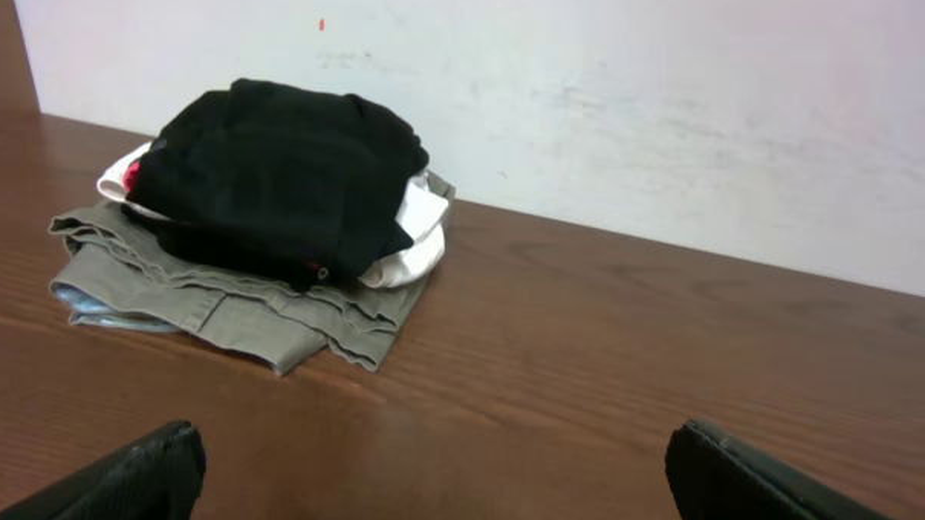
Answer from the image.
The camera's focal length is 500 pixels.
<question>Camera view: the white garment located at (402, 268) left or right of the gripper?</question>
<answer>Going by the photo, left.</answer>
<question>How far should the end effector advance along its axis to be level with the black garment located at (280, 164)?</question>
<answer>About 10.9 inches, forward only.</answer>
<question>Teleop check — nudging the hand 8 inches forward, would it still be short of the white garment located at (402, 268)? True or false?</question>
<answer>True</answer>
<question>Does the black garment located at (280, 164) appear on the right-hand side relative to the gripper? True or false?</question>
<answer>False</answer>
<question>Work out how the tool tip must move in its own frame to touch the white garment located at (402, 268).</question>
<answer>Shift 1.1 inches left, 3.6 inches down and 10.5 inches forward.</answer>
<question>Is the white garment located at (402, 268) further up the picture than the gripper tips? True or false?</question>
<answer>True.</answer>
